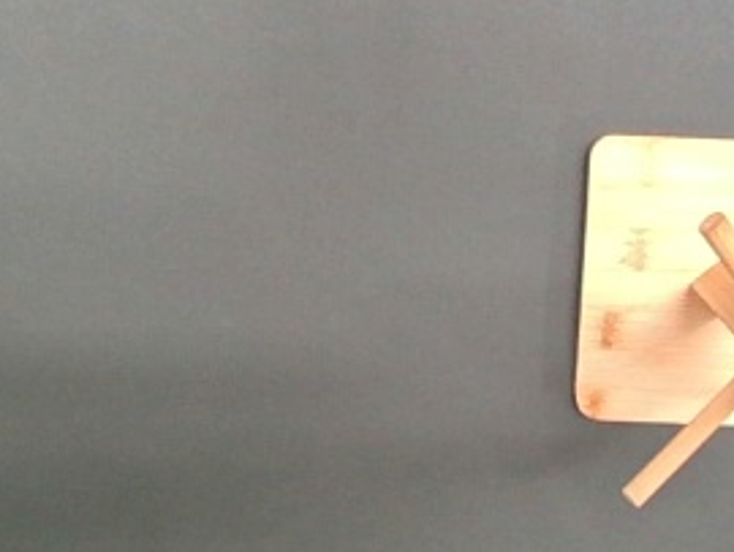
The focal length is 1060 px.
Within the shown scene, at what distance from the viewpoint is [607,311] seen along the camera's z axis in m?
0.575

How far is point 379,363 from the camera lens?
23.75 inches

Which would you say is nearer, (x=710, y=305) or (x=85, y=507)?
(x=710, y=305)

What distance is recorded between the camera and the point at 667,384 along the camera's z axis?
1.905 feet

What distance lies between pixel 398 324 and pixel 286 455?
0.336ft

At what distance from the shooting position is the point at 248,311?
606 millimetres

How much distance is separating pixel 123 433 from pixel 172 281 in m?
0.097

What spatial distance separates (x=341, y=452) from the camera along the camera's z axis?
0.617 metres

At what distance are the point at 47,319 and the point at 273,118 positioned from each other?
177 millimetres

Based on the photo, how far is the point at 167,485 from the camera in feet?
2.076

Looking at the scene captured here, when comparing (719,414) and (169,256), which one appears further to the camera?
(169,256)

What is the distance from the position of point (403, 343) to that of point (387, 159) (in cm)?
10.5

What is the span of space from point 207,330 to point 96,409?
0.272ft

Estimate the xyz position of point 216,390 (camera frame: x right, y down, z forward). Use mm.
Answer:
(-86, 65, 617)

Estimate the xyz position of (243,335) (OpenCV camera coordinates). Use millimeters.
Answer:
(-69, 34, 609)

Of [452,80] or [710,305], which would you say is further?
[452,80]

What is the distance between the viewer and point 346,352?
60.4 cm

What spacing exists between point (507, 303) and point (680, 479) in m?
0.145

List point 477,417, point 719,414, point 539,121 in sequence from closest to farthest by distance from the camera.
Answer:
1. point 719,414
2. point 539,121
3. point 477,417

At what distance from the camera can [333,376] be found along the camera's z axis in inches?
23.93

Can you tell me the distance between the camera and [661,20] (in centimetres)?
54.8

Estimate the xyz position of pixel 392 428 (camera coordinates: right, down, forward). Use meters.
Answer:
(0.016, 0.087, 0.610)

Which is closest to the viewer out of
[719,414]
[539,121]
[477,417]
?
[719,414]
